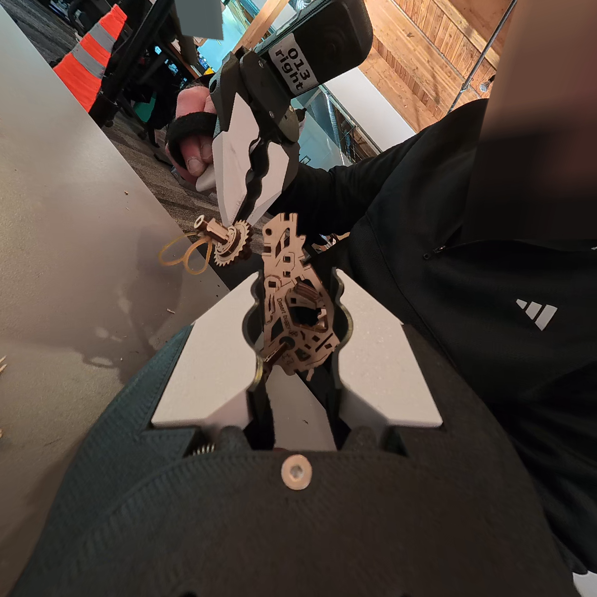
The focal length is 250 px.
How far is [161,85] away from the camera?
214.5 centimetres

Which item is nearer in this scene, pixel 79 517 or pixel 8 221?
pixel 79 517

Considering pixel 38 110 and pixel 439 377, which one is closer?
pixel 439 377

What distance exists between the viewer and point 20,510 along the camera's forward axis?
0.083 metres

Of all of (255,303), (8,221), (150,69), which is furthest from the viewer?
(150,69)

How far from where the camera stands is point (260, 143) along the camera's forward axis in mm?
222

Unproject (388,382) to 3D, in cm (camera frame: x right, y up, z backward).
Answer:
(2.6, -2.4, -7.1)

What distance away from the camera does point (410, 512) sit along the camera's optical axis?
0.044 metres

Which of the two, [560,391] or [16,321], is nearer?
[16,321]

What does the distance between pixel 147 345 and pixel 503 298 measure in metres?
0.315

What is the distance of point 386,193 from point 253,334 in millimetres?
328

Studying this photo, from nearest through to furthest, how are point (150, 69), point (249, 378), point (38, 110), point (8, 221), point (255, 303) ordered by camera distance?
point (249, 378) < point (255, 303) < point (8, 221) < point (38, 110) < point (150, 69)

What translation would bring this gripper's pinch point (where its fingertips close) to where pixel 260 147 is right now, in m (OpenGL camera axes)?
(-0.031, 0.107, -0.053)

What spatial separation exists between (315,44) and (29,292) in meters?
0.247

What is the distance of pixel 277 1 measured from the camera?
3600mm

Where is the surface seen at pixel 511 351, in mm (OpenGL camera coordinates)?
(206, -51, -241)

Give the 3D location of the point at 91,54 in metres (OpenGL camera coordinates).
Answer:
(-0.950, 1.120, -1.151)

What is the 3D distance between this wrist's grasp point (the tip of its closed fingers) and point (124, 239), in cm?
15.5

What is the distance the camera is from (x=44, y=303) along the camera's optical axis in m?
0.128

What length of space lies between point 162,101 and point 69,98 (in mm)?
2659

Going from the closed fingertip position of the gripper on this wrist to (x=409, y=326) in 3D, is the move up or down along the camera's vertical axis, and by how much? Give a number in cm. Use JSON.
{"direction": "down", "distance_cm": 2.6}

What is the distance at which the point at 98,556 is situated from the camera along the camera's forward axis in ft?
0.130

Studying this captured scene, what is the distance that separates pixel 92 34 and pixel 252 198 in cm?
169.4

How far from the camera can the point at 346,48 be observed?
0.602ft

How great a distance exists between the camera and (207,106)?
0.648 feet

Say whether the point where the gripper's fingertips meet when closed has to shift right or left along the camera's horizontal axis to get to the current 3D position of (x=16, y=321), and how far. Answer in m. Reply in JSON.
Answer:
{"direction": "left", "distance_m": 0.129}

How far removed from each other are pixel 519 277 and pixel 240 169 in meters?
0.279
